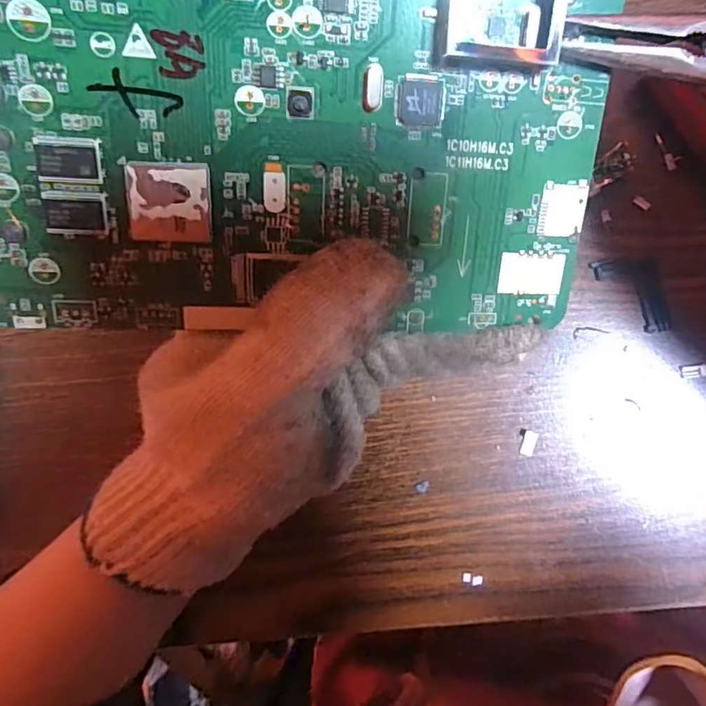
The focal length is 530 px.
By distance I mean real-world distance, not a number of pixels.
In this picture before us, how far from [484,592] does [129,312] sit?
0.628ft

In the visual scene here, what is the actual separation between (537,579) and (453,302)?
15.3 cm

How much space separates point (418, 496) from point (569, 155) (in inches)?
6.65

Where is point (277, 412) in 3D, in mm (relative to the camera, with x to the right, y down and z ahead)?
(-18, 14, 145)

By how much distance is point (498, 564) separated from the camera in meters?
0.247

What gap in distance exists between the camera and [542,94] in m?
0.128

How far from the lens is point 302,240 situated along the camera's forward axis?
0.145 m

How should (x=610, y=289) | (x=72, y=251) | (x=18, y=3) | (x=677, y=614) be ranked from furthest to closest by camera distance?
(x=677, y=614) > (x=610, y=289) > (x=72, y=251) > (x=18, y=3)

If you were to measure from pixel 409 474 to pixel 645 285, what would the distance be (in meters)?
0.140

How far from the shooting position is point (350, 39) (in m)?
0.121

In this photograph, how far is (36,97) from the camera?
127mm

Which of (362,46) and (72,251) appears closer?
(362,46)

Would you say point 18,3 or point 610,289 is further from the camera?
point 610,289

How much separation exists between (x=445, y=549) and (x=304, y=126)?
0.196 m

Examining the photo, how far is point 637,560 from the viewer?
0.774ft

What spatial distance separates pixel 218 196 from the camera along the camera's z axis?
0.454ft

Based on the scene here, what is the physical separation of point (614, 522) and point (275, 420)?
175mm

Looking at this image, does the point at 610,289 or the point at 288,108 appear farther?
the point at 610,289

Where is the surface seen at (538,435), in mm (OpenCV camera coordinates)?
(86, 36, 241)

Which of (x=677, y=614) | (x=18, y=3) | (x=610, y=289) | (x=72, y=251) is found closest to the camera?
(x=18, y=3)

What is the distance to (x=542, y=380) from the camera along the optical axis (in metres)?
0.241

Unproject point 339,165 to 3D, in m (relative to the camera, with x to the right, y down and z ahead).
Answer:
(-0.002, -0.050, 0.136)

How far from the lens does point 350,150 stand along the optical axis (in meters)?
0.134
